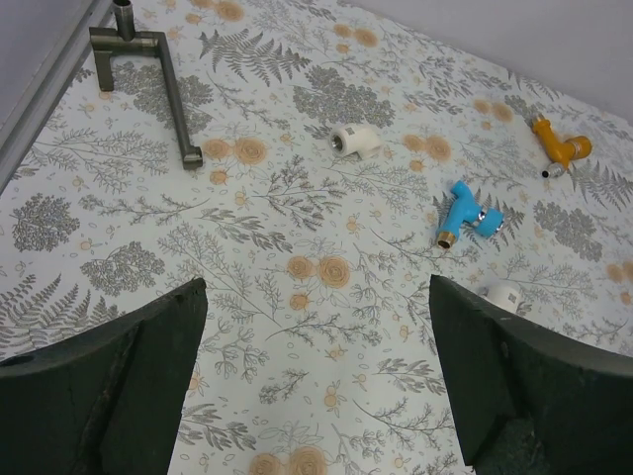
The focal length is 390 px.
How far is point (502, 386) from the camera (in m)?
0.09
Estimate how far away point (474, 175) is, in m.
0.58
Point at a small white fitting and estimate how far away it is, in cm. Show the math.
Pixel: (352, 138)
Edge pixels: (329, 137), (382, 144)
Size in the image = √((382 − 329)² + (144 − 137)²) = 53 px
Physical size ≈ 7.0 cm
Distance from the camera = focal length × physical size ÷ size in the image = 390 × 7.0 ÷ 53 = 51.5 cm
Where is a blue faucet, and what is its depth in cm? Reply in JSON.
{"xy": [487, 220], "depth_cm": 50.8}
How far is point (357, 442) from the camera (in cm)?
39.0
